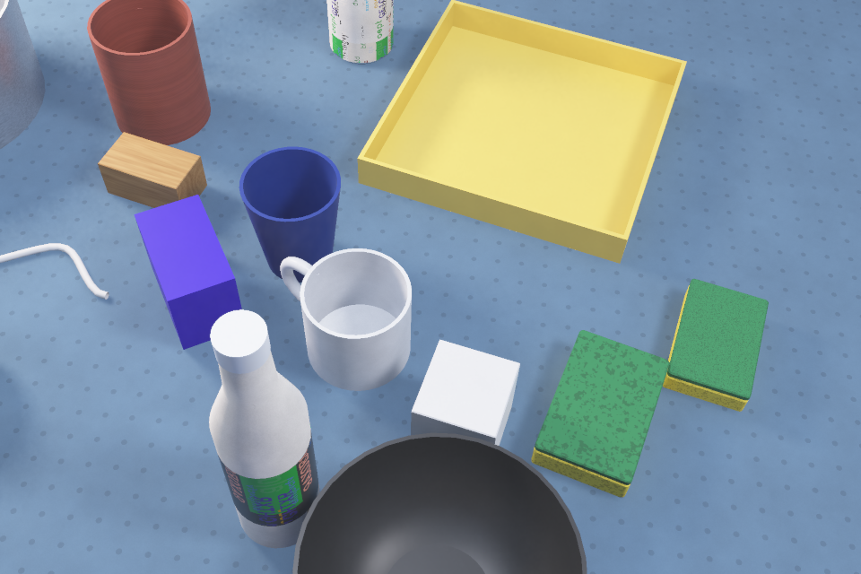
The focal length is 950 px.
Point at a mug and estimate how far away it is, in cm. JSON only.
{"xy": [353, 308], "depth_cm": 79.5}
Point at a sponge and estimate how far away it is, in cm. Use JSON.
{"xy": [601, 413], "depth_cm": 71.6}
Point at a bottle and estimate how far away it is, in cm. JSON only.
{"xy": [261, 433], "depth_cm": 55.4}
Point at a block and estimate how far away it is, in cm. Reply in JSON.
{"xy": [151, 171], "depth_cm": 83.2}
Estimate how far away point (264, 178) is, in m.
0.785
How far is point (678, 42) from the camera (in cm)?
101.8
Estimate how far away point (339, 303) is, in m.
0.790
